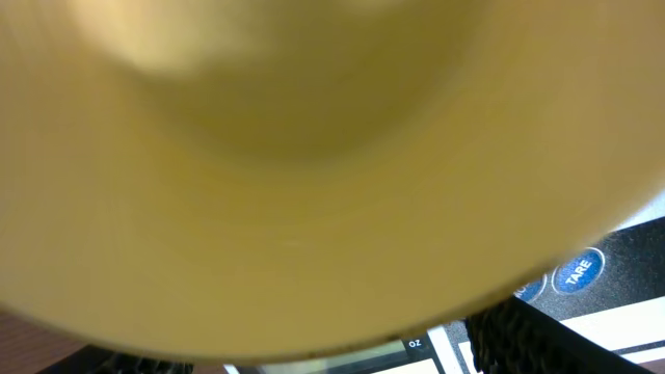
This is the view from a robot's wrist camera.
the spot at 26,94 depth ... 0.061 m
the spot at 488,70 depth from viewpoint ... 0.056 m
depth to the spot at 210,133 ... 0.077 m
